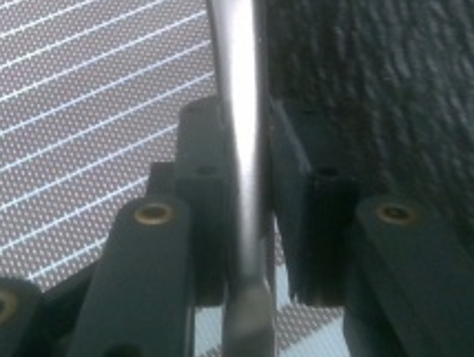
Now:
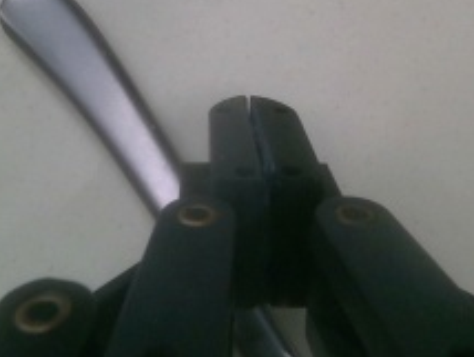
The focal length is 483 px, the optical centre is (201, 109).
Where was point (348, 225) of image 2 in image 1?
on the gripper
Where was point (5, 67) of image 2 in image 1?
out of view
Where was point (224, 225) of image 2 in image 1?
on the gripper
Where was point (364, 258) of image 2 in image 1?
on the gripper
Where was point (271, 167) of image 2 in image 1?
on the gripper
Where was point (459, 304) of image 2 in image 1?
on the gripper
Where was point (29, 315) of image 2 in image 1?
on the gripper
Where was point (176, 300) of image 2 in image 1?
on the gripper
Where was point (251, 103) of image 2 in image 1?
on the gripper
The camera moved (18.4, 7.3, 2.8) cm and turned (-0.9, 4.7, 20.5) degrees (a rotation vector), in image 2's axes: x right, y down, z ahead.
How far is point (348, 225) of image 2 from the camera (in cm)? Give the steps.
Same point in image 1: it moves with the camera, so can't triangulate
Depth by eye ≈ 6.6 cm
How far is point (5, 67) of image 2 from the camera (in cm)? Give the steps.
Same point in image 1: out of view, so can't triangulate
Depth by eye ≈ 12.3 cm
